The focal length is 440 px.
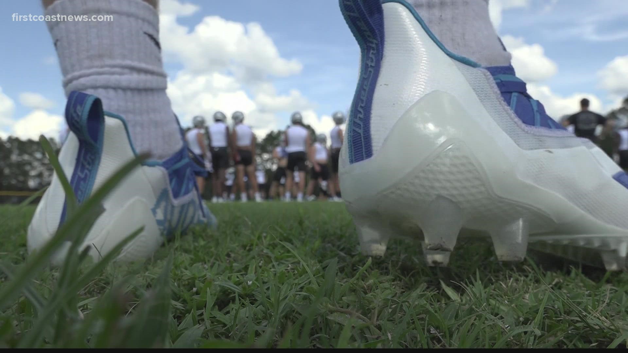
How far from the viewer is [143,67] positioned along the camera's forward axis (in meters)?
1.33

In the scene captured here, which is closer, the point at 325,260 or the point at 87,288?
the point at 87,288

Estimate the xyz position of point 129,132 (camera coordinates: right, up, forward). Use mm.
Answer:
(-508, 122, 1222)

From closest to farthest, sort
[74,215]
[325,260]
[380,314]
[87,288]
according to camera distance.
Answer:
[74,215] → [380,314] → [87,288] → [325,260]

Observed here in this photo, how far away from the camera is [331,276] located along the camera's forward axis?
2.27 feet

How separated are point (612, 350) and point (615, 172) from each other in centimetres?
71

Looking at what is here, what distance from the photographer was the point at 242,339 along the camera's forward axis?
0.56 meters

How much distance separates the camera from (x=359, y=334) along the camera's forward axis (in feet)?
1.89

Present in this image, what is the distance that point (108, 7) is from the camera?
4.10 ft

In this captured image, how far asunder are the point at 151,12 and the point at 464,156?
1.06 meters

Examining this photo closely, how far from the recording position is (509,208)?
806 mm

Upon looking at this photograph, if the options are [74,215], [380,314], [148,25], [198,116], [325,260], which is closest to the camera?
[74,215]

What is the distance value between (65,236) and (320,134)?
11036 mm

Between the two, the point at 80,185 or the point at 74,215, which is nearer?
the point at 74,215

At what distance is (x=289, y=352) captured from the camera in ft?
1.14

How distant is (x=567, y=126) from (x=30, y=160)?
36.5 meters

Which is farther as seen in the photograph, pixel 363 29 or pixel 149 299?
pixel 363 29

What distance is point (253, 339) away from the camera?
54 centimetres

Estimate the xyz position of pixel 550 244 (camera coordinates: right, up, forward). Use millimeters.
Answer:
(517, -149, 970)

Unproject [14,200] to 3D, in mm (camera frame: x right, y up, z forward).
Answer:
(-13240, -1047, 19641)

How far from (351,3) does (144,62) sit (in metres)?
0.76

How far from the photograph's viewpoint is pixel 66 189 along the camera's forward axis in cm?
32

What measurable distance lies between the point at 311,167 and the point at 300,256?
8022 mm
